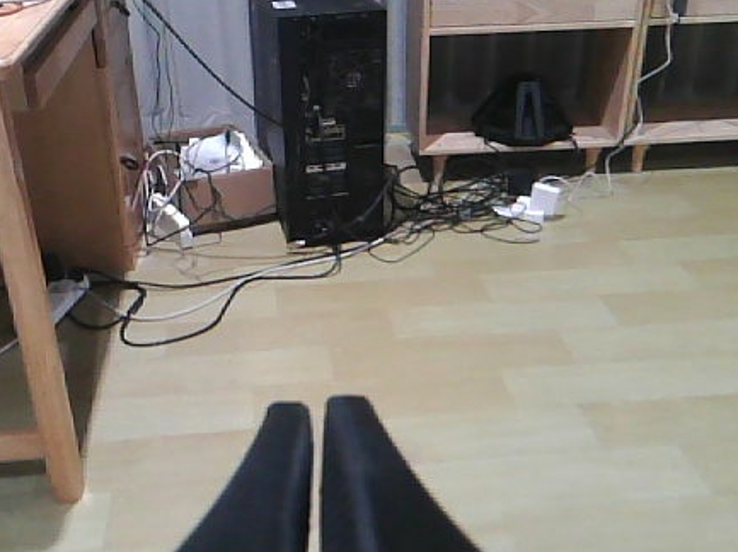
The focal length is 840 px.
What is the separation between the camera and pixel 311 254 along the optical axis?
2094 millimetres

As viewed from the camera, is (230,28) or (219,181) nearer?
(219,181)

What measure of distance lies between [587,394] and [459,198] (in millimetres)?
874

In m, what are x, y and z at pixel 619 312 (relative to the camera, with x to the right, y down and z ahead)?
(0.539, 0.078, 1.864)

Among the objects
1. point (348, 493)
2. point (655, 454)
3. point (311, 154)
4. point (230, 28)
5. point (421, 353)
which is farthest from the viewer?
point (230, 28)

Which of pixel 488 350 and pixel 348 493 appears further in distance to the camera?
pixel 488 350

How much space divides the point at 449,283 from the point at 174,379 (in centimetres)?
67.9

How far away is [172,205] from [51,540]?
1.05 meters

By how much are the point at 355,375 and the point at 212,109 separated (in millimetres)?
1214

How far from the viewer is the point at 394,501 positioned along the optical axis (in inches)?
3.51

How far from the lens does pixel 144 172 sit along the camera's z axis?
2152 millimetres

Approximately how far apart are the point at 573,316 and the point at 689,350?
0.770ft

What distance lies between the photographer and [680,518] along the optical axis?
4.415 feet

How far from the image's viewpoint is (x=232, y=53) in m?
2.48

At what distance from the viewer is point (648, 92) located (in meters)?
2.67

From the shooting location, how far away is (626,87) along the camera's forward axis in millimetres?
2373

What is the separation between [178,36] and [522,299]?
124.9 cm

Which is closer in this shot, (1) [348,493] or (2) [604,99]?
(1) [348,493]

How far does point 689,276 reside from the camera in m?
2.00

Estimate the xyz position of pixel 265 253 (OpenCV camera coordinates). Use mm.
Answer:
(-261, -57, 2103)

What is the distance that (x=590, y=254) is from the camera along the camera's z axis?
6.877ft

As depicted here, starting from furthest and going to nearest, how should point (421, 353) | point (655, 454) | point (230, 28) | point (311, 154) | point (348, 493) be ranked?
1. point (230, 28)
2. point (311, 154)
3. point (421, 353)
4. point (655, 454)
5. point (348, 493)

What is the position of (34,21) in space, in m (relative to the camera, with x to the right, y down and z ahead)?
(-0.477, -0.365, 1.172)
